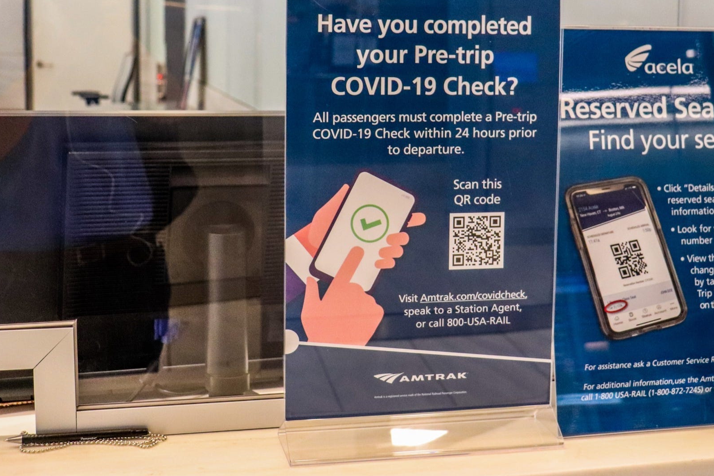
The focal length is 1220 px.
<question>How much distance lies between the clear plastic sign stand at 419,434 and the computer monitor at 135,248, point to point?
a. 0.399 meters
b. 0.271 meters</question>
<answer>a.</answer>
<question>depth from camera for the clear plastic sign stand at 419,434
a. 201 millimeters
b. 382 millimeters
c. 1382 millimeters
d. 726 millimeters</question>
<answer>c.</answer>
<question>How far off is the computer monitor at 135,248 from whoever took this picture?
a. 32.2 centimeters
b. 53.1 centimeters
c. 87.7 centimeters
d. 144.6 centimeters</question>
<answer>d.</answer>
